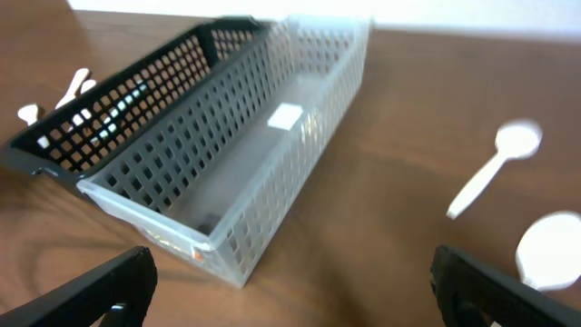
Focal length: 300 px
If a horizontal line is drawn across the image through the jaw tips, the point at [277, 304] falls below it.
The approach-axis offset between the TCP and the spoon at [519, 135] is 22.9cm.
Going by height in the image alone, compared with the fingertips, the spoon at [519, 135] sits higher.
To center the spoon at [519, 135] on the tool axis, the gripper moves 24.9cm to the right and 3.4cm down.
